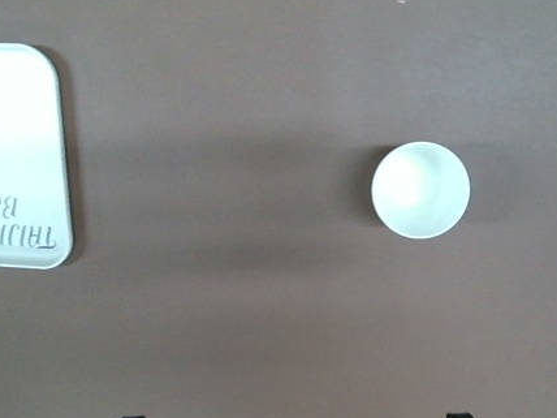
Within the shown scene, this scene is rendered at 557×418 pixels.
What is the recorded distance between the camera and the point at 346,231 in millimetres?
488

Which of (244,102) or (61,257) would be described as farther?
(61,257)

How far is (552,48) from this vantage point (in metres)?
0.42

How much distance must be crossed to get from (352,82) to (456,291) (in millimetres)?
224

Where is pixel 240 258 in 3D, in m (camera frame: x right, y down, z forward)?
(-0.038, 0.050, 0.513)

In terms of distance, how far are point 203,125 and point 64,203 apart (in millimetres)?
167

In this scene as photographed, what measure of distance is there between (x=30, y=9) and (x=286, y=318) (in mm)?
382

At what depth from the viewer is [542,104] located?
0.43 m

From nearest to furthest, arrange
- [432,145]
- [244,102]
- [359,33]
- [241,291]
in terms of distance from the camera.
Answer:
[432,145], [359,33], [244,102], [241,291]

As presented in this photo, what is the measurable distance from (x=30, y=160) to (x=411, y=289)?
0.40 m

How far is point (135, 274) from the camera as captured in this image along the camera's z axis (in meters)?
0.54

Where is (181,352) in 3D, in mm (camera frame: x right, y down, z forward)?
(-103, 155, 546)

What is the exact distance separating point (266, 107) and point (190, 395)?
321 mm

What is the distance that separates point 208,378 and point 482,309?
298 millimetres

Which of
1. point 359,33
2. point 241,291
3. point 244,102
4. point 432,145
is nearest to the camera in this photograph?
point 432,145

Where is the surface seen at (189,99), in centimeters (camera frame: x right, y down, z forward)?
(-8.3, -10.2, 49.2)

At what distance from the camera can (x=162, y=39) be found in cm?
48.6

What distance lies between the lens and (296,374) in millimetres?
527

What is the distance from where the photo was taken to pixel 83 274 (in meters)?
0.55

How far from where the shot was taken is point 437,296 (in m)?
0.48

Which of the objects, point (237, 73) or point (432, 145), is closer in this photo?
point (432, 145)

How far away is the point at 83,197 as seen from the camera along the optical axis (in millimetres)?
532

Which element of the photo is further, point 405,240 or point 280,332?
point 280,332
